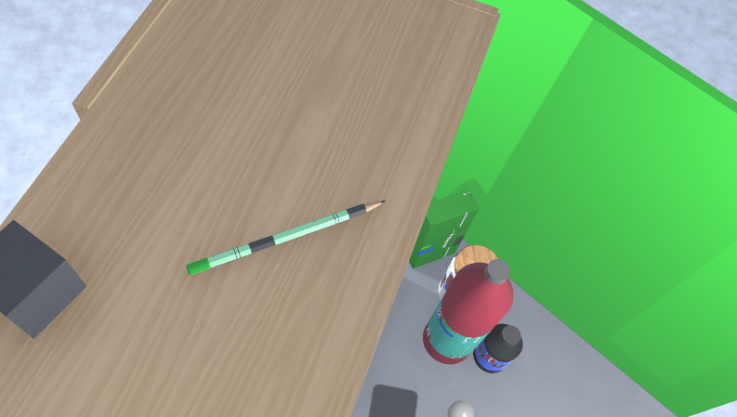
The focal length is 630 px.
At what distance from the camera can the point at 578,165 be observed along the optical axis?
122.5cm

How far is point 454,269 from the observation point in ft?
3.400

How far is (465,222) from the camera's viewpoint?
1052 mm

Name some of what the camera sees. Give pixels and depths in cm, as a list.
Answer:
- bottle (468, 311): 87.2 cm
- cube (23, 279): 37.3 cm
- pencil (280, 238): 44.3 cm

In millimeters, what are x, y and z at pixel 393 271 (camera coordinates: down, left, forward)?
(45, -18, 448)

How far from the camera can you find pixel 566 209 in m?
1.334

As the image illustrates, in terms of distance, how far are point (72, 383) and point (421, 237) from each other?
72.2 centimetres

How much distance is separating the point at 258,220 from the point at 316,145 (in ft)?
0.257

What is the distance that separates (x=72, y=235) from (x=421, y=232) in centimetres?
68.0

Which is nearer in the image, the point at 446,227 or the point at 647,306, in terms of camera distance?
the point at 446,227

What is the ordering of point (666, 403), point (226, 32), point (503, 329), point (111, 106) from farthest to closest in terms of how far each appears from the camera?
point (666, 403)
point (503, 329)
point (226, 32)
point (111, 106)

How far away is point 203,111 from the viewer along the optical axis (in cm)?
49.6

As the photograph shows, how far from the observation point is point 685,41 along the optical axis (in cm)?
245.5

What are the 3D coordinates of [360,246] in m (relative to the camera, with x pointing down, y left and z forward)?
(0.027, 0.006, 0.455)

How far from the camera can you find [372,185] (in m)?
0.480

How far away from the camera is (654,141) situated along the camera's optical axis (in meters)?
1.062

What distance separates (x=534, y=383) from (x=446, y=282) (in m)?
0.227

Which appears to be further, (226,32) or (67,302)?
(226,32)
